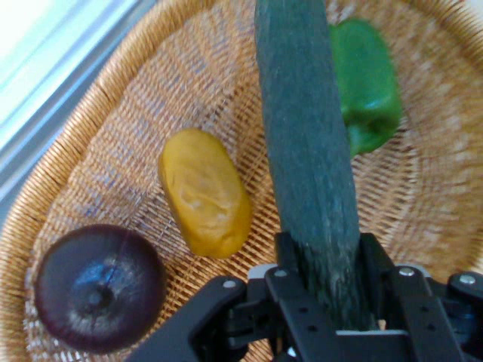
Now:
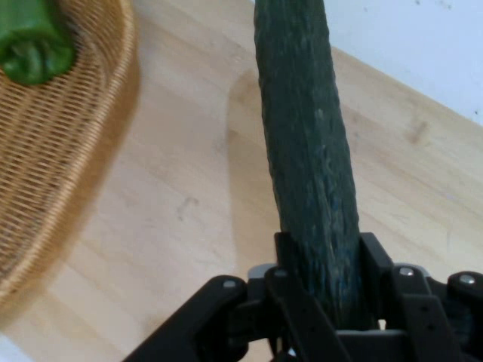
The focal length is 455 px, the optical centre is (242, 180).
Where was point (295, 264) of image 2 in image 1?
on the gripper
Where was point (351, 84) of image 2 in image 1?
out of view
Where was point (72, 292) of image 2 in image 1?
out of view
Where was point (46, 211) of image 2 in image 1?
hidden
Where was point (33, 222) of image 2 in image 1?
hidden
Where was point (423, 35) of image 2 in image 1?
out of view
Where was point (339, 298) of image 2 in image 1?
moved
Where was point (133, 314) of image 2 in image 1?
out of view
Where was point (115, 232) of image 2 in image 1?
out of view
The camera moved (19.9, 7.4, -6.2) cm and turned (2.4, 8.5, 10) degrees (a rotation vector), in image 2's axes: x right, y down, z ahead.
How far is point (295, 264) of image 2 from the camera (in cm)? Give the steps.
In image 1: it moves with the camera, so can't triangulate
Estimated depth ≈ 15.0 cm
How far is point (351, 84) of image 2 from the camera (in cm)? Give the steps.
In image 1: out of view, so can't triangulate
Estimated depth ≈ 40.8 cm
